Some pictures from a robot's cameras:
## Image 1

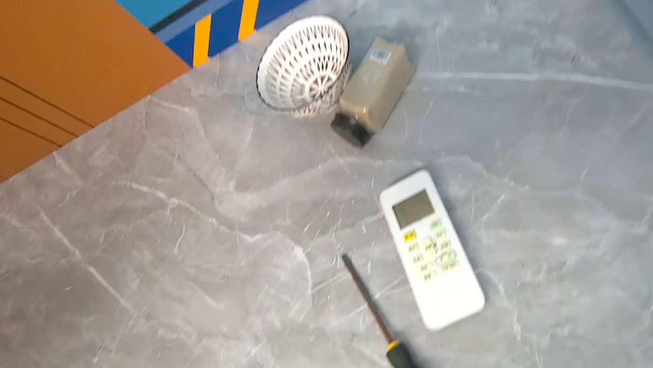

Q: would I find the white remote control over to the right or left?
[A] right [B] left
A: A
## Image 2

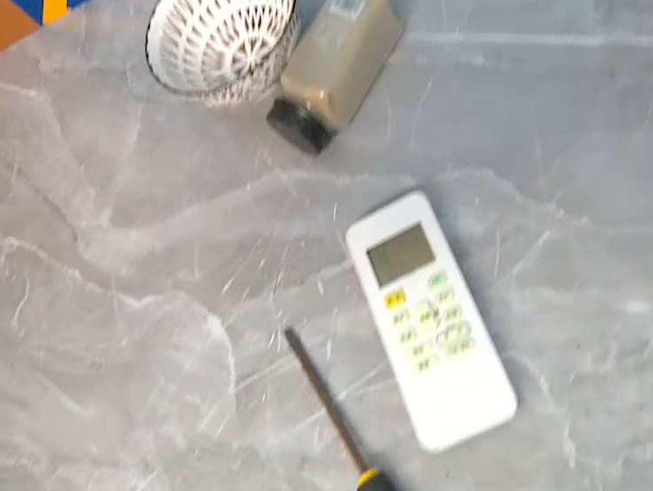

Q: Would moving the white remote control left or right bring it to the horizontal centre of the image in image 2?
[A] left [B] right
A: A
